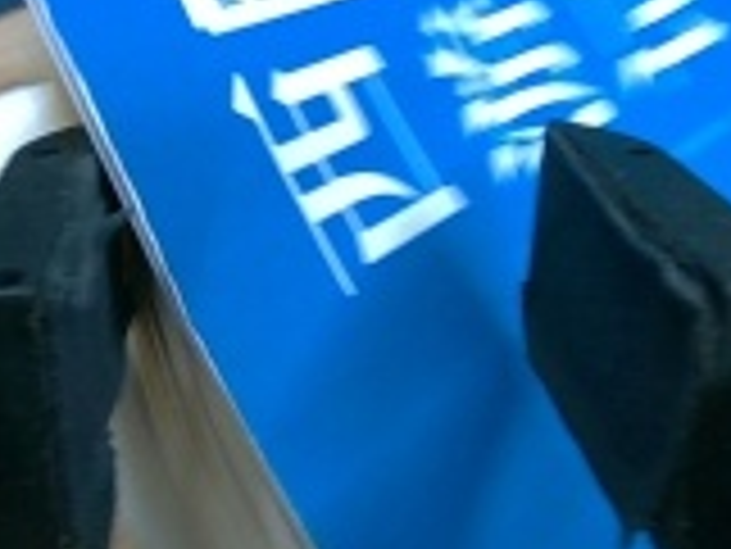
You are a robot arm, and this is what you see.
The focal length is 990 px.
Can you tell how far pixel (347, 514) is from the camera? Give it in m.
0.096
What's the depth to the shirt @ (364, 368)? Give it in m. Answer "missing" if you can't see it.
missing
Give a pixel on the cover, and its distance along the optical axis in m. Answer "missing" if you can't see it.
(669, 29), 0.166 meters
